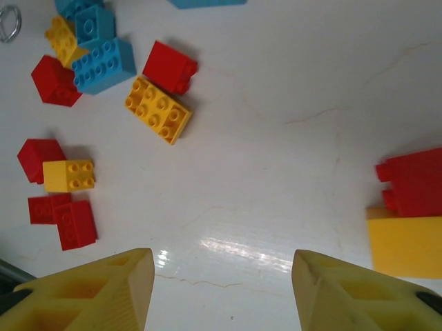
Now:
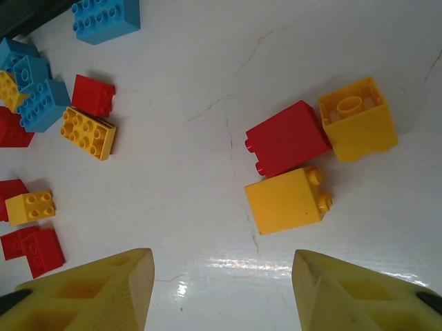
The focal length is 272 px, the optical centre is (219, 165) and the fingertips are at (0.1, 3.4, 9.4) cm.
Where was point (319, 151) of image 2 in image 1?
out of view
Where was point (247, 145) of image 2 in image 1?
[378, 171]
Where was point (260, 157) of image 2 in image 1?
[400, 192]
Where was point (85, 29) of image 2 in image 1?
out of view
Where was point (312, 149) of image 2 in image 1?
out of view
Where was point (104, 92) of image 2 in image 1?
[188, 68]
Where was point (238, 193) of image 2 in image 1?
[332, 215]
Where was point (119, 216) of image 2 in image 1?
[175, 206]
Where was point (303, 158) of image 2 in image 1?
out of view
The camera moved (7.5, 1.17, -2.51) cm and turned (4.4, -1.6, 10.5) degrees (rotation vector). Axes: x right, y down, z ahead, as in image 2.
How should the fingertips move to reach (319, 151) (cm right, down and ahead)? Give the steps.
Same point in image 1: out of view, so can't triangulate
Depth by eye ≈ 14.6 cm
Right of the camera = (x − centre x) × depth ÷ focal length = (319 − 219) × 14.6 ÷ 272 = 5.4 cm
Down from the camera = (y − centre y) × depth ÷ focal length = (151 − 165) × 14.6 ÷ 272 = -0.8 cm
Offset = (right, down, depth) − fingertips = (5.4, -0.8, 14.6) − (0.1, 3.4, 9.4) = (5.3, -4.2, 5.2) cm
Would closing now pinch that exact spot? no
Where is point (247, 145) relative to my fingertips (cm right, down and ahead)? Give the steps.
Same point in image 1: (378, 171)
Lens distortion: small
With the camera's turn undone = (378, 171) rotated by (-4.4, 1.6, -10.5) degrees = (389, 162)
Parallax in x = 389 − 247 = 142 px
Pixels from centre = 389 − 219 = 170 px
Depth = (focal length × move right − pixels from centre × move ahead) ÷ parallax = (272 × 7.5 − 170 × (-2.51)) ÷ 142 = (2040 − (-426.7)) ÷ 142 = 2466.7 ÷ 142 = 17.4 cm
Right of the camera = (x − centre x) × depth ÷ focal length = (247 − 219) × 17.4 ÷ 272 = 1.8 cm
Down from the camera = (y − centre y) × depth ÷ focal length = (145 − 165) × 17.4 ÷ 272 = -1.3 cm
Offset = (right, down, depth) − fingertips = (1.8, -1.3, 17.4) − (0.1, 3.4, 9.4) = (1.7, -4.7, 8.0) cm
Would closing now pinch that exact spot? no
